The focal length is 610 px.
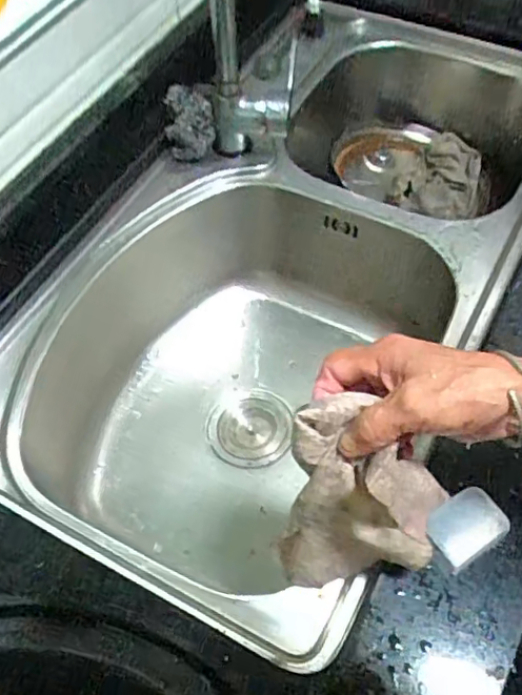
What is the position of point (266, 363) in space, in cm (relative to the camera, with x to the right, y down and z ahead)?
(0.8, 2.3, 82.2)

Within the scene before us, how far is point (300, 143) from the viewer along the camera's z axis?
0.896m

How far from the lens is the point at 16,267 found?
2.253ft

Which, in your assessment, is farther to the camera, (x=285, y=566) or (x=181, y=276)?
(x=181, y=276)

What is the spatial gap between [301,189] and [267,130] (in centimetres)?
7.7

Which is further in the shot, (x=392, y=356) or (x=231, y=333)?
(x=231, y=333)

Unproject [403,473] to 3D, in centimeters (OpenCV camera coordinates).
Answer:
(9.5, 8.5, 40.1)

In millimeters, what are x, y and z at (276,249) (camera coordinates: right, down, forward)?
(20, -126, 815)

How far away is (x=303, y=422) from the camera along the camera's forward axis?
0.398 metres

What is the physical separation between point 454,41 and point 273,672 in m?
0.828

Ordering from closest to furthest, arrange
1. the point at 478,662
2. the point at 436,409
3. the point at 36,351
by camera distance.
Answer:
the point at 436,409, the point at 478,662, the point at 36,351

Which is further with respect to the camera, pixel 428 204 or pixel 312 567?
pixel 428 204

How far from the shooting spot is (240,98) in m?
0.716

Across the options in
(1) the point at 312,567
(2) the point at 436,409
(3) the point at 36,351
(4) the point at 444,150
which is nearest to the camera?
(2) the point at 436,409

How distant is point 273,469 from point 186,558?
0.149 meters

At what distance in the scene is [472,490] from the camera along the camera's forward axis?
18.82 inches

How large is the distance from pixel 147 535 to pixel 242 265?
0.379 metres

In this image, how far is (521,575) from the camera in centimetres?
44.5

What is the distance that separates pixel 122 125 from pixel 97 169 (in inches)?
2.24

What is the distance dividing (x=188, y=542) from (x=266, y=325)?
313mm

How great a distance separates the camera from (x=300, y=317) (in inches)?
33.25

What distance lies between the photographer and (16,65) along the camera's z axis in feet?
1.895

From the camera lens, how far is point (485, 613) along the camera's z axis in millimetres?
434
